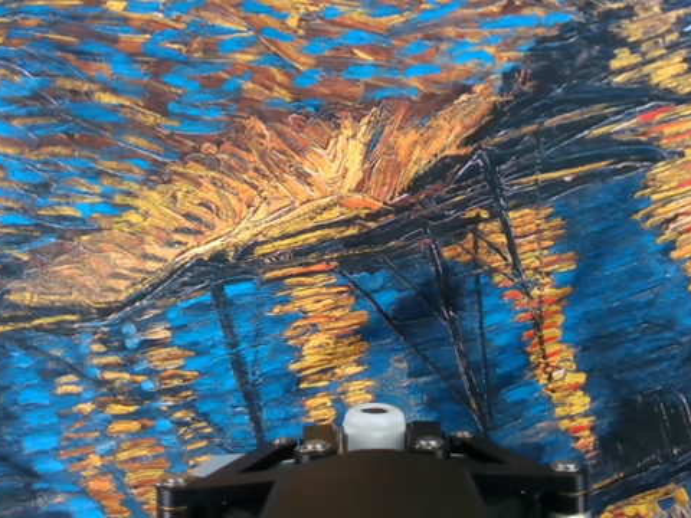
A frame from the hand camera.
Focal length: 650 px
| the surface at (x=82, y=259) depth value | 53.5 centimeters |
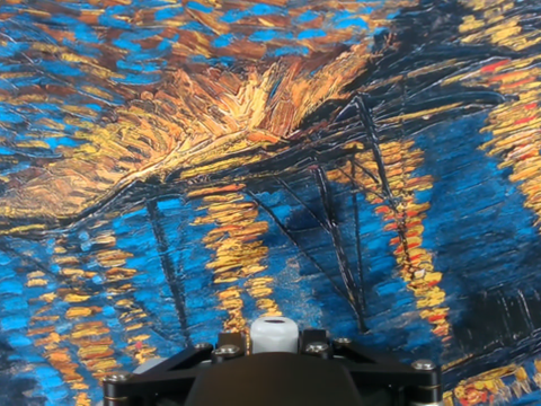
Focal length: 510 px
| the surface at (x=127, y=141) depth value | 53.0 centimeters |
